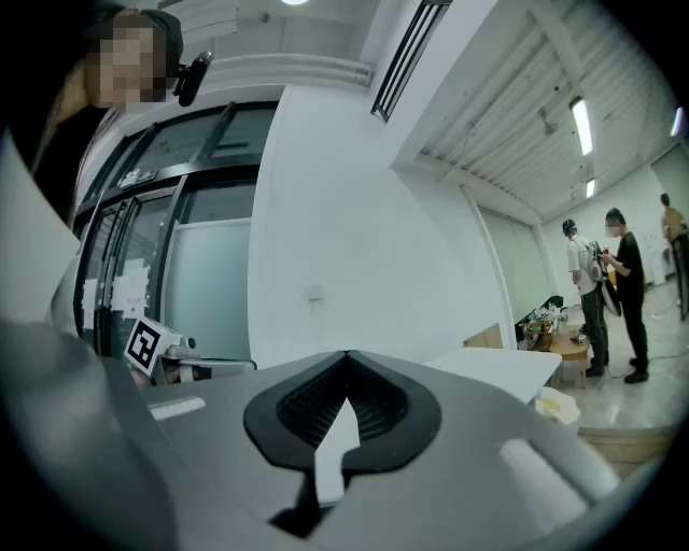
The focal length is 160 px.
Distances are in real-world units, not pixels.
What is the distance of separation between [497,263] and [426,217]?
106.7 cm

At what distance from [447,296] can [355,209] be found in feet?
3.174

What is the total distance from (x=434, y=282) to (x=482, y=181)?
2089mm

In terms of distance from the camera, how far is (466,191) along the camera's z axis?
1.722 metres

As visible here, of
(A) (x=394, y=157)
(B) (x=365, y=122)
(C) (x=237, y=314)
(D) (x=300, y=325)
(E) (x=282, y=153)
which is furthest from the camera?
(B) (x=365, y=122)

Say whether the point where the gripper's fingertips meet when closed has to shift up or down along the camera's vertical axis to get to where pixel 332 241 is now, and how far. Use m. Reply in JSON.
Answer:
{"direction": "up", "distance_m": 0.247}

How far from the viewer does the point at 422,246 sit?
1223 mm

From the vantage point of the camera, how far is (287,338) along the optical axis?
79.7 centimetres

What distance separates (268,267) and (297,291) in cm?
21.8

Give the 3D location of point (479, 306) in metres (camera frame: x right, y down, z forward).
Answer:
(1.178, 0.311, 1.241)

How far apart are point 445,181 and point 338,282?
1.813 m

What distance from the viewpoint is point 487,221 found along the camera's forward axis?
205.9 cm

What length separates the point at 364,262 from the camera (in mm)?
1047

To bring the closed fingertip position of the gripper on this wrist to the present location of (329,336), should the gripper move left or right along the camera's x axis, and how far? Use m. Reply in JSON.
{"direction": "left", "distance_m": 0.102}

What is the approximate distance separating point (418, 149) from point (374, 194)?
652mm

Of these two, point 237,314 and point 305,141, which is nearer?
point 237,314

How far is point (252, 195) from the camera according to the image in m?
1.352

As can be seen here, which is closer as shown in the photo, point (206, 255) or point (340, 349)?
point (340, 349)

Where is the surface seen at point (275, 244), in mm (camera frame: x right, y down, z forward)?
(-448, -163, 923)

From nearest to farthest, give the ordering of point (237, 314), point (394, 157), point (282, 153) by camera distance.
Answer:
point (237, 314), point (282, 153), point (394, 157)

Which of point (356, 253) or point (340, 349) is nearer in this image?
point (340, 349)

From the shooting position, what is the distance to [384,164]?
1.416 m

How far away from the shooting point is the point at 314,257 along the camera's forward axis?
96.9 cm

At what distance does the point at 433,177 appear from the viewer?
161.2 cm

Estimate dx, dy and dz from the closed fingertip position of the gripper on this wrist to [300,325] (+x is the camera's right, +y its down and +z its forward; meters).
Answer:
(-0.256, 0.236, 0.730)

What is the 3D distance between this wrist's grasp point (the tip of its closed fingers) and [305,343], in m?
0.814

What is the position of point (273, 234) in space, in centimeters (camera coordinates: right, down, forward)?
(-46.7, -23.4, 94.0)
